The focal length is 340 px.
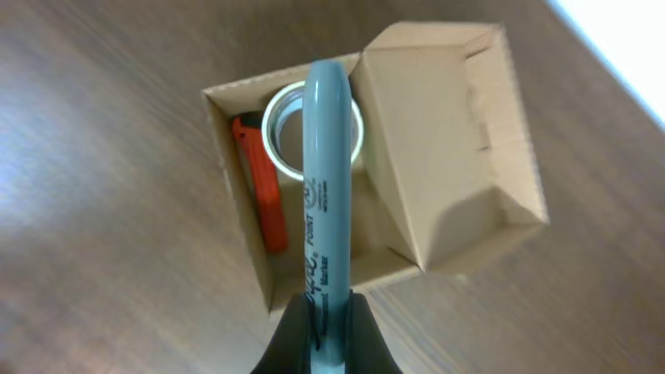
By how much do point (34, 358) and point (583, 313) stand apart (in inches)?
24.44

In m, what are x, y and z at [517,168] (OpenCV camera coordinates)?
(0.180, -0.017, 0.320)

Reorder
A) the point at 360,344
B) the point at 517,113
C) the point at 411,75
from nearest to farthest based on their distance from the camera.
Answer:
1. the point at 360,344
2. the point at 411,75
3. the point at 517,113

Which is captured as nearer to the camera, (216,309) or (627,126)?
(216,309)

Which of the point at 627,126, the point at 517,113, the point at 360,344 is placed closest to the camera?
the point at 360,344

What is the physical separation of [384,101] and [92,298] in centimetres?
35.6

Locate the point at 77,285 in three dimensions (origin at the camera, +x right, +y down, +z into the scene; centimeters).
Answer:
(-26.3, 10.3, 34.9)

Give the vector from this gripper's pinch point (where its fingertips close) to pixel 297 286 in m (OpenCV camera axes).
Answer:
(-0.032, 0.066, 0.246)

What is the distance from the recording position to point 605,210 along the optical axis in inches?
16.25

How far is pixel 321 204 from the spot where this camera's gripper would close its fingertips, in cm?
3.4

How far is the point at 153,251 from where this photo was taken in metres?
0.36

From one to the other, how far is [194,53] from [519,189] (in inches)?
14.15

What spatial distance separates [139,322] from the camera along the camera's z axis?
0.36 metres

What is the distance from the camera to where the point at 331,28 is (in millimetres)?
374

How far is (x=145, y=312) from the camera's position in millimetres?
356

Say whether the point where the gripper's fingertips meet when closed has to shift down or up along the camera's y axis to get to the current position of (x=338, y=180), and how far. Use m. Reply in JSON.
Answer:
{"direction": "up", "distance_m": 0.036}

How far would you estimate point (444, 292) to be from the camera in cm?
39.1

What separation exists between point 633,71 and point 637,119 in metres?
0.06

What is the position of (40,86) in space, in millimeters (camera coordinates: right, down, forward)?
(-297, -102, 342)

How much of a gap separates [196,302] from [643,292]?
541 mm

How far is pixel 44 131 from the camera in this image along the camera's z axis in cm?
34.3

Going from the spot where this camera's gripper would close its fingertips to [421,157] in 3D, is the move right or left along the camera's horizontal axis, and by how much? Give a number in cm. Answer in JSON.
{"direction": "right", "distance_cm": 7.9}

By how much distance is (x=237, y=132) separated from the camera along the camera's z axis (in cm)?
35.0

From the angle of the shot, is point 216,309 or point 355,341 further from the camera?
point 216,309

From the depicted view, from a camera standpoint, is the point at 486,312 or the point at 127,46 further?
the point at 486,312

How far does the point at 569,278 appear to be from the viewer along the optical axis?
0.41 metres

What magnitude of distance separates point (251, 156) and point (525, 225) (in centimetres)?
27.9
